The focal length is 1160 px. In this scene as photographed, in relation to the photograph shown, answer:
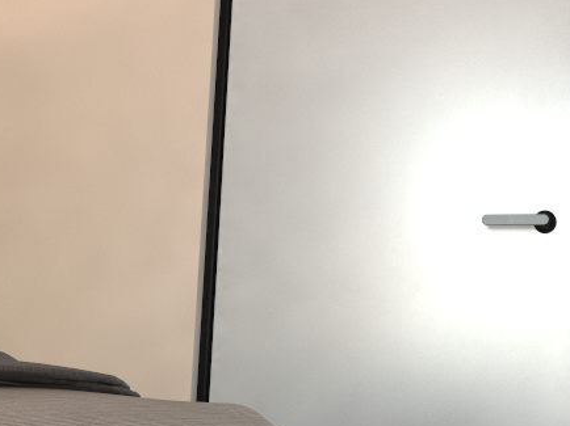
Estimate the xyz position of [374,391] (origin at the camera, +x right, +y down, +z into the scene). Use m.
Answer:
(0.23, 0.45, 2.99)

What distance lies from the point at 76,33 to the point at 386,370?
1.24 meters

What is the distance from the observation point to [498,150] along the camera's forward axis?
117 inches

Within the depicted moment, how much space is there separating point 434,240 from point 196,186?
2.09ft

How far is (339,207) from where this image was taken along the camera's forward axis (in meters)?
3.08

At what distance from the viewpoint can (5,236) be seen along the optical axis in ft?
10.7

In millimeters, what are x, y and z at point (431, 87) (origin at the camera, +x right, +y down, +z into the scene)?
(382, -332, 3050)

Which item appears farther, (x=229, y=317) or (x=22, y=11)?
(x=22, y=11)

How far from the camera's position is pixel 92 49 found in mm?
3270

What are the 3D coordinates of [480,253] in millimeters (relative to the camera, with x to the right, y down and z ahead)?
(495, 108, 2957)

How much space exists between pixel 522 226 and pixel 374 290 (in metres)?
0.41

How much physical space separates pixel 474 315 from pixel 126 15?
1.25 metres

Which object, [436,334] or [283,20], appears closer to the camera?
[436,334]

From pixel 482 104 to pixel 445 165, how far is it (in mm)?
190

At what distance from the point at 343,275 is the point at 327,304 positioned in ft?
0.27

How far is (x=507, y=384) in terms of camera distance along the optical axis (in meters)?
2.90

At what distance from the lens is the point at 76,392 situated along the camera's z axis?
1.15 metres

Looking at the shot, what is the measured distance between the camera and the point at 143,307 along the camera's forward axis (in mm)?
3132

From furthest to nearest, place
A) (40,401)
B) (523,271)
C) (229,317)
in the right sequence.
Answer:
(229,317) → (523,271) → (40,401)

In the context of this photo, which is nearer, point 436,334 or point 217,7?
point 436,334

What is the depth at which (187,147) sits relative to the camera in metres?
3.16

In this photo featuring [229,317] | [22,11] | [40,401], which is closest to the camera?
[40,401]

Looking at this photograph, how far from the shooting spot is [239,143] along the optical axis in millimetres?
3176
